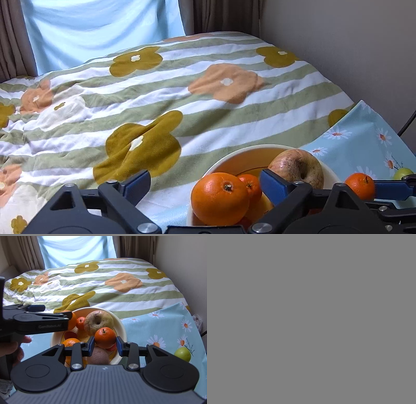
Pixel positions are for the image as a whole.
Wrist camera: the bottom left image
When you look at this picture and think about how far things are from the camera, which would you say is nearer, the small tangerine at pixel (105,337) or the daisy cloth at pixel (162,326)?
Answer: The small tangerine.
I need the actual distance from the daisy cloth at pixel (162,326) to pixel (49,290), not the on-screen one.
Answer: 34.9 in.
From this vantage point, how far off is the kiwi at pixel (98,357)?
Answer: 7.2 in.
